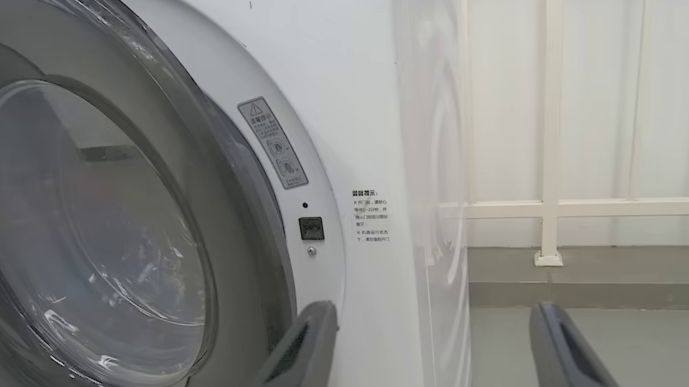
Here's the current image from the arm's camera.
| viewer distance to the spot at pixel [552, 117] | 1065 millimetres. |
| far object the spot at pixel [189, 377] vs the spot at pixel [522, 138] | The spot at pixel [522, 138]. |
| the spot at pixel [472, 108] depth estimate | 1188 millimetres. |
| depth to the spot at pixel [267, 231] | 400 millimetres. |
